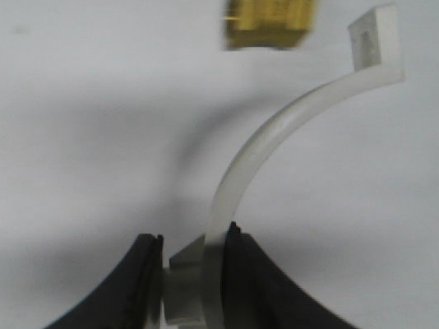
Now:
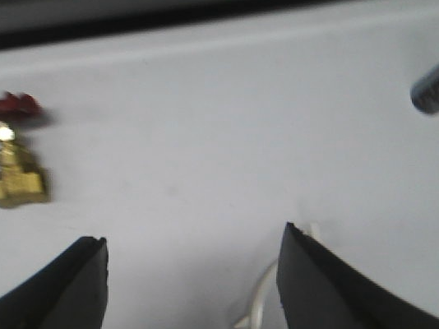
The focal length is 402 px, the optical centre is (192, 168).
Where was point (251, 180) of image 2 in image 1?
out of view
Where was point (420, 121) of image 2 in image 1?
out of view
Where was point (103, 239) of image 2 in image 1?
on the gripper
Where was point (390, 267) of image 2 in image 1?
out of view
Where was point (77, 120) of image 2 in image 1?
out of view
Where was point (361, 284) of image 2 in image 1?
on the gripper
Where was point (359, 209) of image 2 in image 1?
out of view
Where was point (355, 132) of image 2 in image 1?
out of view
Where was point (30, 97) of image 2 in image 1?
out of view
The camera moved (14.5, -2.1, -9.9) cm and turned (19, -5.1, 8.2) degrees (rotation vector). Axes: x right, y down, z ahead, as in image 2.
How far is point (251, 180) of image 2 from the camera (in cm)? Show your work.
Same point in image 1: out of view, so can't triangulate
Depth by eye ≈ 31.0 cm
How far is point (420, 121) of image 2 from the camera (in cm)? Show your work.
Same point in image 1: out of view, so can't triangulate
Depth by eye ≈ 33.1 cm
